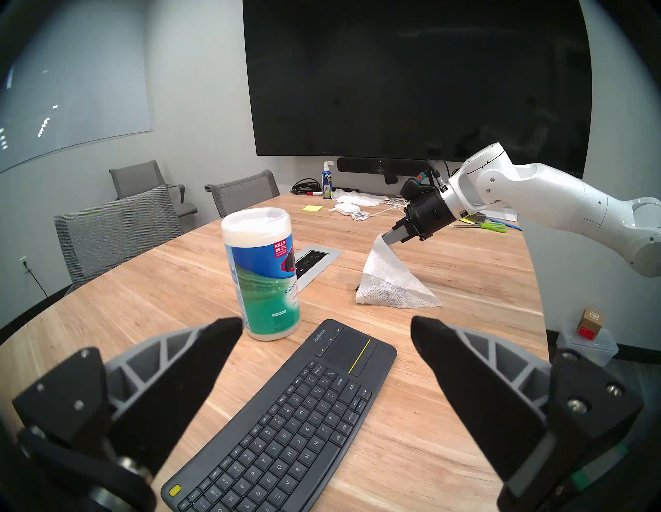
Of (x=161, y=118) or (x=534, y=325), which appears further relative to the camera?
(x=161, y=118)

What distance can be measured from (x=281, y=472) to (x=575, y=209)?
1.733 ft

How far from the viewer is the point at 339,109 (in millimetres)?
1189

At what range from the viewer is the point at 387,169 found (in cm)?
118.2

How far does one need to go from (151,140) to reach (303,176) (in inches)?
70.18

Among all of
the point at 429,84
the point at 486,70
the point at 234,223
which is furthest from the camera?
the point at 429,84

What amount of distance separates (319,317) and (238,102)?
1704 mm

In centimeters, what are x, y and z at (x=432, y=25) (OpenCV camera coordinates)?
(42.1, -93.4, 84.9)

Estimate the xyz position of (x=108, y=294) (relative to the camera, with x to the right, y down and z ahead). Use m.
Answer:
(-0.568, 0.105, 0.567)

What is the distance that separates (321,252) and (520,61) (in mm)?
1054

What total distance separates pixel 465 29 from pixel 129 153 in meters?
2.687

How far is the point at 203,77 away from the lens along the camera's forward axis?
5.366 ft

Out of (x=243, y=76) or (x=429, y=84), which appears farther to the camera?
(x=243, y=76)

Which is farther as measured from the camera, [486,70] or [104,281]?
[486,70]

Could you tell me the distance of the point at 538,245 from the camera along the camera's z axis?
1102 mm

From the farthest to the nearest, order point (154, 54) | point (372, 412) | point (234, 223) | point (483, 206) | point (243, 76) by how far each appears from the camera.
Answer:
1. point (154, 54)
2. point (243, 76)
3. point (483, 206)
4. point (234, 223)
5. point (372, 412)

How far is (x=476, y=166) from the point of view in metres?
0.403

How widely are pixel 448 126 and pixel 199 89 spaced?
1.780 m

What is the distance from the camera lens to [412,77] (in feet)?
3.213

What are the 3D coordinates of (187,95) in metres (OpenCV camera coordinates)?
(-1.127, -1.266, 1.785)

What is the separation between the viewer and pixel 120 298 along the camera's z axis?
55.4cm

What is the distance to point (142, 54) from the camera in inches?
72.46

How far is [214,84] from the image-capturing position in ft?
5.318
